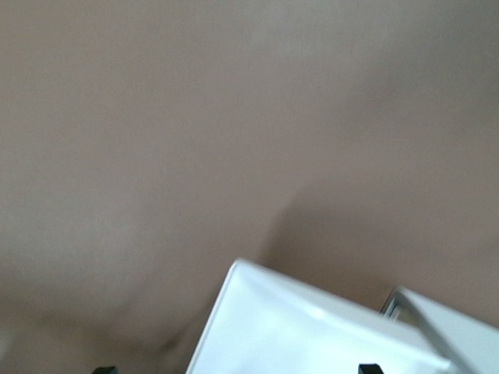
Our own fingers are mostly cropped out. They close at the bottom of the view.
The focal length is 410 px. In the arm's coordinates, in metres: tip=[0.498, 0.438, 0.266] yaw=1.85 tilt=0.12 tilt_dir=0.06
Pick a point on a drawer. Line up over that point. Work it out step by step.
Drawer: pixel (295, 359)
Going straight down, the gripper lands at: (258, 222)
Offset right in the picture ≈ 0.035 m
Offset up in the picture ≈ -0.115 m
Picture right, in the arm's axes = (cos(yaw), sin(yaw)) = (cos(1.85), sin(1.85)) = (-0.276, 0.961)
Picture up, in the arm's axes = (-sin(yaw), cos(yaw)) = (-0.961, -0.276)
Move = offset right × picture right + offset up × picture up = 0.035 × (-0.276, 0.961) + (-0.115) × (-0.961, -0.276) = (0.101, 0.065) m
Target = tip + move = (0.498, 0.438) + (0.101, 0.065) = (0.599, 0.503) m
Distance to move = √(0.101² + 0.065²) = 0.120 m
Lined up to begin with (within 0.02 m)? 0.120 ≥ 0.02, so no
